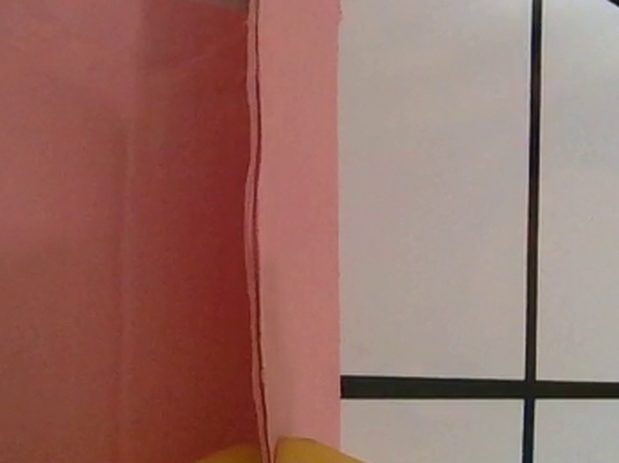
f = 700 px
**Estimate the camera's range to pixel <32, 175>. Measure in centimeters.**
9

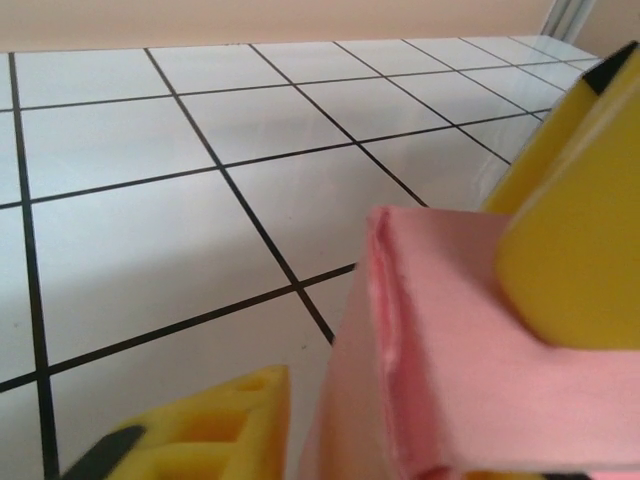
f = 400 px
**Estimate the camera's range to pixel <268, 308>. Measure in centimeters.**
17

